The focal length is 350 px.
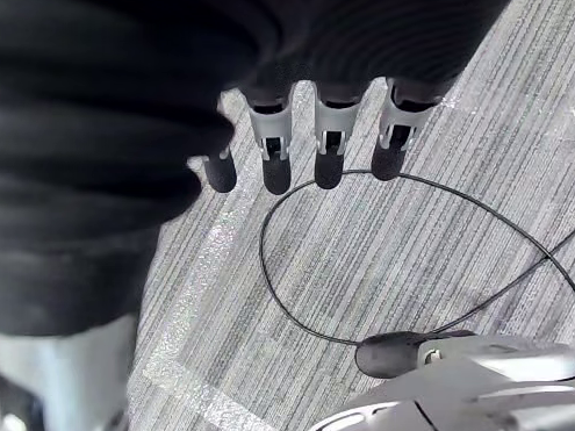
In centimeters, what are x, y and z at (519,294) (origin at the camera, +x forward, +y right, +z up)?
(53.0, 34.3, -11.8)

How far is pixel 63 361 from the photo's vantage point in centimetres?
5.9

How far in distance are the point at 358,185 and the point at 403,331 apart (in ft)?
0.797

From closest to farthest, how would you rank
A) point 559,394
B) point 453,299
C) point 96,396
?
point 96,396
point 559,394
point 453,299

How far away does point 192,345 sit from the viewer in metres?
0.585

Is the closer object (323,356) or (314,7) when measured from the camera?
(314,7)

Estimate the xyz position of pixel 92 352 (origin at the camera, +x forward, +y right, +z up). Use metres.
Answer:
(0.060, -0.036, -0.025)

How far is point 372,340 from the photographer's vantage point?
1.697 ft

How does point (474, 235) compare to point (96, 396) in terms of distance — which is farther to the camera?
point (474, 235)

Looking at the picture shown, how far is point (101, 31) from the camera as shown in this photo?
0.047 meters

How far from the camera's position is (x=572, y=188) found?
54.6 cm

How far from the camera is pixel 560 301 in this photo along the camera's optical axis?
521 mm

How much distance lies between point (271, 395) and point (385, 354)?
0.196m

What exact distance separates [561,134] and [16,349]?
27.50 inches

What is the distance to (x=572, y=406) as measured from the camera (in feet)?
0.368

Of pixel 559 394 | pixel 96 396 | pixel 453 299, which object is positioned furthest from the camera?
pixel 453 299

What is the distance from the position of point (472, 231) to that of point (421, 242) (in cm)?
7.5

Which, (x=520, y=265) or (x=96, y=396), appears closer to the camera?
(x=96, y=396)

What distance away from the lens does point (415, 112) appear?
14.0 centimetres

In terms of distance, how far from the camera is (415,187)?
0.582 metres

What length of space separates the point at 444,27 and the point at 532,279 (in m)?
0.570

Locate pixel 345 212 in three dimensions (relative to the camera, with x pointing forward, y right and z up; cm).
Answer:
(59.1, 9.7, 0.5)

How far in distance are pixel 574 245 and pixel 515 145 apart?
0.559 ft
